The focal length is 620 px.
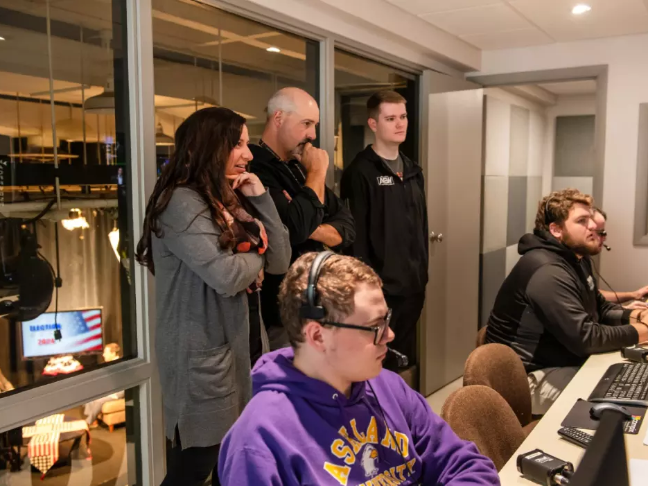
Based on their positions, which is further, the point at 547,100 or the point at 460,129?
the point at 547,100

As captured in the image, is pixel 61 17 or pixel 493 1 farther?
pixel 493 1

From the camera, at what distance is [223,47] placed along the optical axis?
2.65 m

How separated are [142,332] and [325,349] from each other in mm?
1234

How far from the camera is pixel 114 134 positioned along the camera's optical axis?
224cm

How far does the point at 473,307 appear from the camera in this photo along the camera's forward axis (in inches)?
180

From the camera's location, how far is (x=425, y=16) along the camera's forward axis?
11.5 ft

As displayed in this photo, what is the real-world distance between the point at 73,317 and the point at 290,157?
1.06 meters

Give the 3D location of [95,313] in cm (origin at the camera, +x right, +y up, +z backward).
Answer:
(-82, -25, -223)

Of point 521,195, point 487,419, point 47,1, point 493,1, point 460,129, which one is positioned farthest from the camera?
point 521,195

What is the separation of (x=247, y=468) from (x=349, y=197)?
2.20m

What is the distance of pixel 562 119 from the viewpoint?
23.0 ft

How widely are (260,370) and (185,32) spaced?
164 centimetres

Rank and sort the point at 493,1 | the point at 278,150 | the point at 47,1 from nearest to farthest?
the point at 47,1
the point at 278,150
the point at 493,1

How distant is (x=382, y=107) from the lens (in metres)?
3.26

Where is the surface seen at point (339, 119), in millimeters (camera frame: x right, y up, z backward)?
(85, 688, -3478)

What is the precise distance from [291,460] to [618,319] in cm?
230

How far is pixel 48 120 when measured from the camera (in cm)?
206

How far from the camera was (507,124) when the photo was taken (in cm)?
572

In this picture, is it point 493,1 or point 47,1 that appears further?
point 493,1

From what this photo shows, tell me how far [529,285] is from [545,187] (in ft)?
15.9

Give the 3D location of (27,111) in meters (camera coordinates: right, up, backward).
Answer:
(-0.95, 0.42, -2.00)

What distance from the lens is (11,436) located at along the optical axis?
77.7 inches
